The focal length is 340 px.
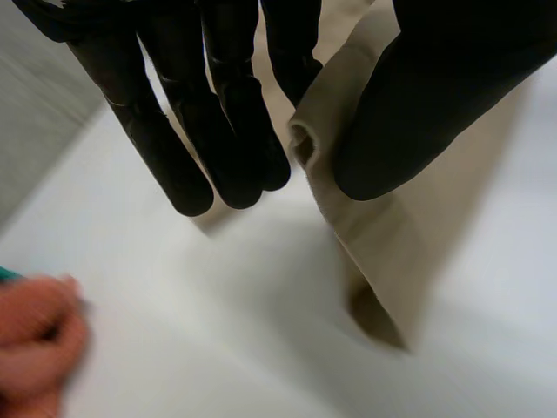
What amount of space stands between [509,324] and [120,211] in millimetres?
385

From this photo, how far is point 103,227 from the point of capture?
40.2cm

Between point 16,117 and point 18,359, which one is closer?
point 18,359

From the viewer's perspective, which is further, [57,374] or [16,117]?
[16,117]

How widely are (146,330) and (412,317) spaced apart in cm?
20.2

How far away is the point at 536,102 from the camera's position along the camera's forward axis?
21.3cm

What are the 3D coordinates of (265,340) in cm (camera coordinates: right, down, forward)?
(-0.9, 8.2, 21.6)

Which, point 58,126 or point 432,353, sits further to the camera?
point 58,126

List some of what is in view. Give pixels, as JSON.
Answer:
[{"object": "hem", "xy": [383, 253]}]

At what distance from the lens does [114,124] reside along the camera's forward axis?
583mm

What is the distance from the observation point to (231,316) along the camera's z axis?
0.780 feet

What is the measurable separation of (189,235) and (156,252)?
1.57 inches

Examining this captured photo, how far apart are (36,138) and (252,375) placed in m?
0.615

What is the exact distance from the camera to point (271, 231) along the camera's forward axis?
26.3 cm

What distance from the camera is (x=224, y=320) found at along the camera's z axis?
23.9 cm

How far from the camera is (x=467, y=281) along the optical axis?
0.588ft

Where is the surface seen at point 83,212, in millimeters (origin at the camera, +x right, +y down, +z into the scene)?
(-261, 1, 452)

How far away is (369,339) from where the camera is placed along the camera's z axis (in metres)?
0.188
